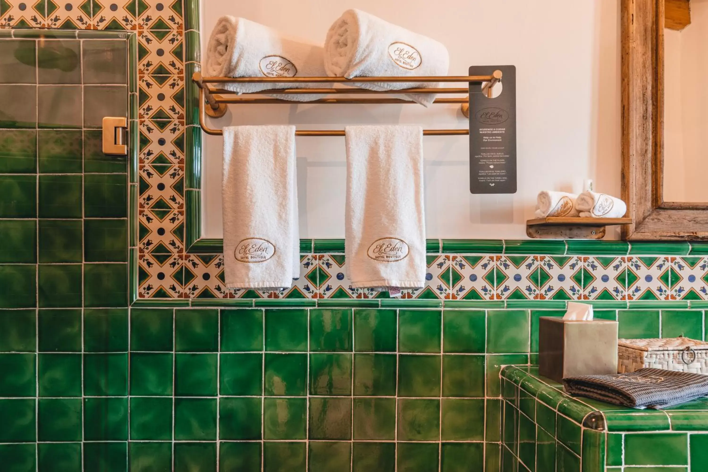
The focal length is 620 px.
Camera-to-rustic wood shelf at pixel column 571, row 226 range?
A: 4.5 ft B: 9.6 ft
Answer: A
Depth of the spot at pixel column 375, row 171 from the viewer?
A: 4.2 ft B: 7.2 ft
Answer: A
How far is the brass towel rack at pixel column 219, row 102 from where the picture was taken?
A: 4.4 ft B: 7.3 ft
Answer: A
